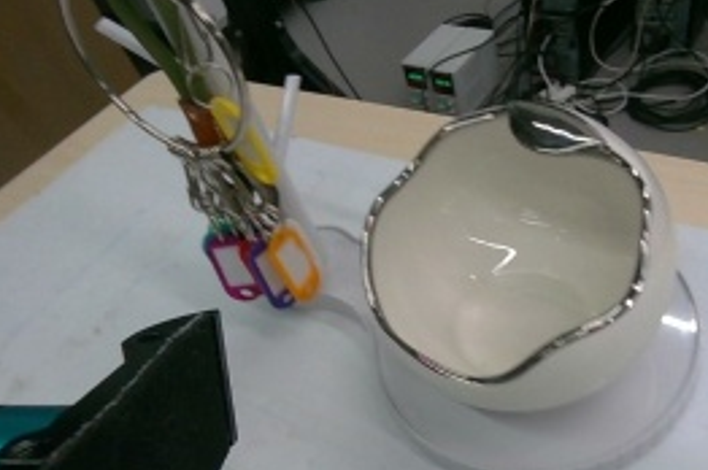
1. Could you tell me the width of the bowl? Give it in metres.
0.130 meters
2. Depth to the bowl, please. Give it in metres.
0.302 meters
